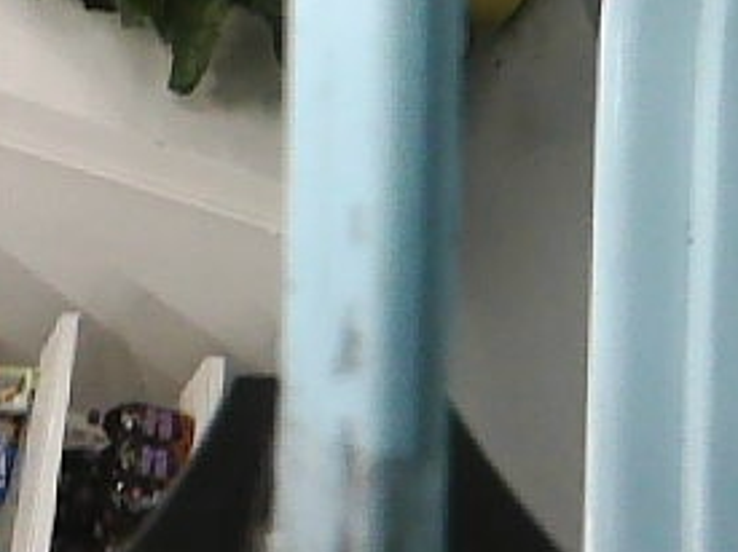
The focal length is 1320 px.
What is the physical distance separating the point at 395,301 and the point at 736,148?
0.156m

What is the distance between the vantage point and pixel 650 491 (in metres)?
0.222

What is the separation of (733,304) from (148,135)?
7.395 feet

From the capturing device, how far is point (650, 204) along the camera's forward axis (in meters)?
0.220

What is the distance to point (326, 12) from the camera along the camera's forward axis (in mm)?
78

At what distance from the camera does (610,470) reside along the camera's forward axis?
0.220 metres

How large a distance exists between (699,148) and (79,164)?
7.433ft

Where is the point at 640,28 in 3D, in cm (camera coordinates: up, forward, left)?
(4.1, 21.7, -4.4)

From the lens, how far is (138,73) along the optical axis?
8.117ft

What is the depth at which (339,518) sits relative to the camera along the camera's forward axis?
85mm

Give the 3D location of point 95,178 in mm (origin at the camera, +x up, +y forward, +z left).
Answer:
(178, 2423, 501)

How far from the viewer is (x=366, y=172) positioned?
7.7cm

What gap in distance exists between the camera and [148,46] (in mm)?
2513

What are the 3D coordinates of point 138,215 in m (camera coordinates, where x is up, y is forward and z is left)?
(0.113, 2.491, 0.433)

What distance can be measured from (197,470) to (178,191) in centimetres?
240.4

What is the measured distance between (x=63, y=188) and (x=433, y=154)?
7.978ft

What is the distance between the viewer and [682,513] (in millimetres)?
225
